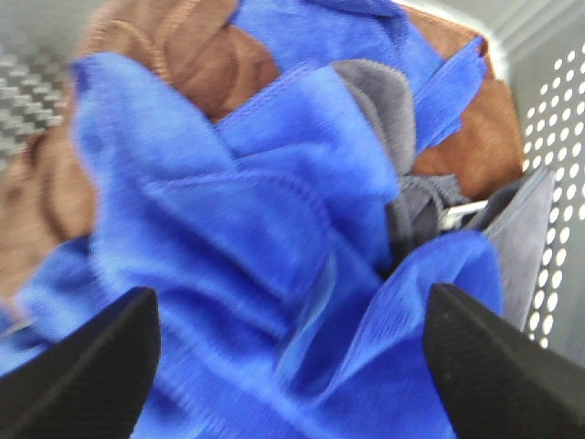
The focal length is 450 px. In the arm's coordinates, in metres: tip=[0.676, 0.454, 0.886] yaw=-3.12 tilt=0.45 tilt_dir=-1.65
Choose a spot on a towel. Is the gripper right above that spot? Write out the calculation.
Towel: pixel (273, 230)
Going straight down, the gripper lands at: (280, 293)
Offset right in the image ≈ -0.002 m
Offset up in the image ≈ 0.024 m
Image right, in the arm's axes = (cos(yaw), sin(yaw)) = (cos(-3.12), sin(-3.12)) = (-1.000, -0.022)
Image up, in the arm's axes = (-sin(yaw), cos(yaw)) = (0.022, -1.000)
Move = offset right · image right + offset up · image up = -0.002 · (-1.000, -0.022) + 0.024 · (0.022, -1.000) = (0.003, -0.024) m
Target = tip + move = (0.676, 0.454) + (0.003, -0.024) = (0.679, 0.430) m
Distance to move = √(0.003² + (-0.024)²) = 0.024 m
Lined up (within 0.02 m)? 0.024 ≥ 0.02, so no
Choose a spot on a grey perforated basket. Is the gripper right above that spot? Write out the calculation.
Grey perforated basket: pixel (558, 138)
Going straight down, the gripper lands at: (280, 293)
Offset right in the image ≈ 0.140 m
Offset up in the image ≈ 0.073 m
Image right, in the arm's axes = (cos(yaw), sin(yaw)) = (cos(-3.12), sin(-3.12)) = (-1.000, -0.022)
Image up, in the arm's axes = (-sin(yaw), cos(yaw)) = (0.022, -1.000)
Move = offset right · image right + offset up · image up = 0.140 · (-1.000, -0.022) + 0.073 · (0.022, -1.000) = (-0.138, -0.076) m
Target = tip + move = (0.676, 0.454) + (-0.138, -0.076) = (0.538, 0.378) m
Distance to move = √((-0.138)² + (-0.076)²) = 0.158 m
Lined up (within 0.02 m)? 0.158 ≥ 0.02, so no
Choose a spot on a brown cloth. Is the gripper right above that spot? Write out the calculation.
Brown cloth: pixel (184, 46)
Going straight down, the gripper lands at: (280, 293)
Offset right in the image ≈ -0.048 m
Offset up in the image ≈ 0.119 m
Image right, in the arm's axes = (cos(yaw), sin(yaw)) = (cos(-3.12), sin(-3.12)) = (-1.000, -0.022)
Image up, in the arm's axes = (-sin(yaw), cos(yaw)) = (0.022, -1.000)
Move = offset right · image right + offset up · image up = -0.048 · (-1.000, -0.022) + 0.119 · (0.022, -1.000) = (0.051, -0.118) m
Target = tip + move = (0.676, 0.454) + (0.051, -0.118) = (0.727, 0.336) m
Distance to move = √(0.051² + (-0.118)²) = 0.129 m
Lined up (within 0.02 m)? 0.129 ≥ 0.02, so no
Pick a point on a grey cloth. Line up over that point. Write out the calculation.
Grey cloth: pixel (388, 101)
Going straight down, the gripper lands at: (280, 293)
Offset right in the image ≈ 0.060 m
Offset up in the image ≈ 0.096 m
Image right, in the arm's axes = (cos(yaw), sin(yaw)) = (cos(-3.12), sin(-3.12)) = (-1.000, -0.022)
Image up, in the arm's axes = (-sin(yaw), cos(yaw)) = (0.022, -1.000)
Move = offset right · image right + offset up · image up = 0.060 · (-1.000, -0.022) + 0.096 · (0.022, -1.000) = (-0.058, -0.097) m
Target = tip + move = (0.676, 0.454) + (-0.058, -0.097) = (0.618, 0.357) m
Distance to move = √((-0.058)² + (-0.097)²) = 0.113 m
Lined up before moving (within 0.02 m)? 0.113 ≥ 0.02, so no
